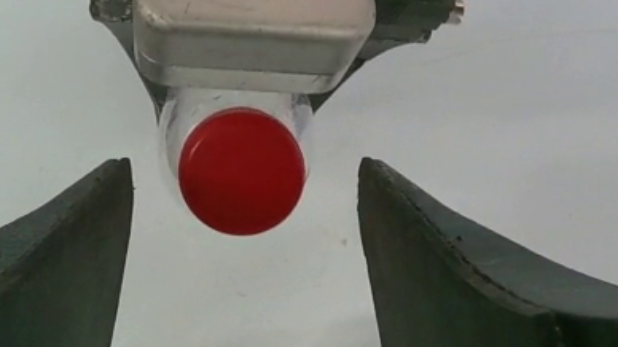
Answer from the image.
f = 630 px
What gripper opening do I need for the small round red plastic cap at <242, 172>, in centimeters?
The width across the small round red plastic cap at <242, 172> works out to 3.0 cm.
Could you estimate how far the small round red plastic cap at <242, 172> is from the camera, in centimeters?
The depth of the small round red plastic cap at <242, 172> is 14.7 cm.
